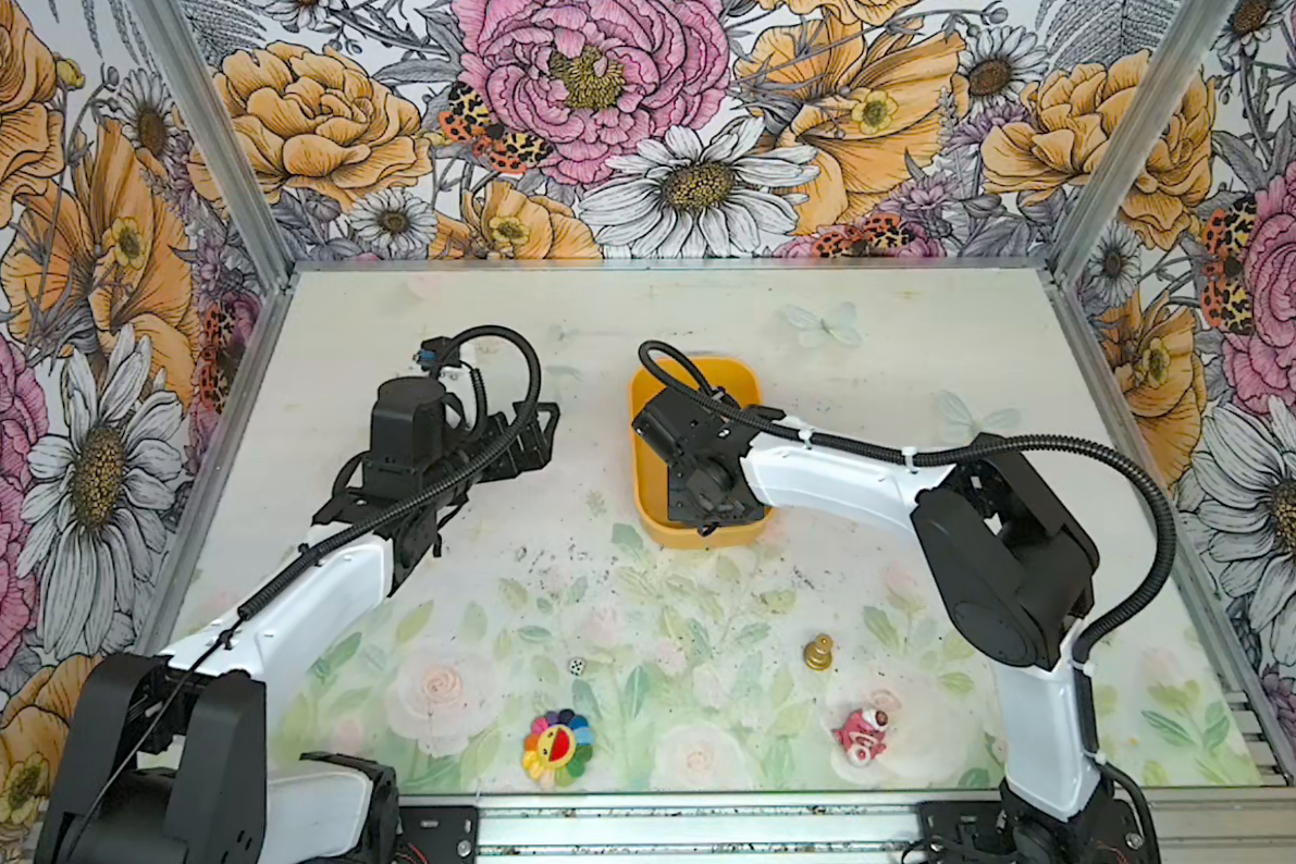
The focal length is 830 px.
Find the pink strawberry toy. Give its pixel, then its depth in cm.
(863, 737), 77.6 cm
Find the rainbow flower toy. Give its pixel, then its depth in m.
(558, 744), 0.800 m
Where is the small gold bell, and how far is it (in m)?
(817, 655), 0.850 m
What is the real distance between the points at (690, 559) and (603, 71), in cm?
60.3
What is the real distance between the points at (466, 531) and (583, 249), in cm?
48.4
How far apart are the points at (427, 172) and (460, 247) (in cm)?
14.5
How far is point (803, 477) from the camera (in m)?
0.645
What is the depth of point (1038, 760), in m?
0.624
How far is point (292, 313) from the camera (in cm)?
119.0
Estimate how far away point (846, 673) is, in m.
0.864
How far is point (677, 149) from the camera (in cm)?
112.4
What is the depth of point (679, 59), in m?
1.022
